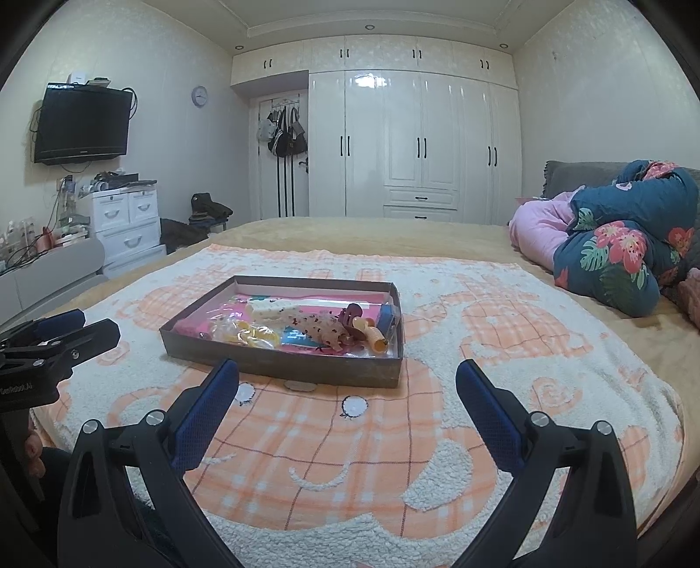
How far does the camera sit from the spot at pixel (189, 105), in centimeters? 182.4 cm
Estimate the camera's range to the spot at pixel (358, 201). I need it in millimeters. 2772 mm
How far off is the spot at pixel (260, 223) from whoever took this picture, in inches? 60.4 in
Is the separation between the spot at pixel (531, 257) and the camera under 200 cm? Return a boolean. True
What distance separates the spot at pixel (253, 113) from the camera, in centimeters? 298.6 cm
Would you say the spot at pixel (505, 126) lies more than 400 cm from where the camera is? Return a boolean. False
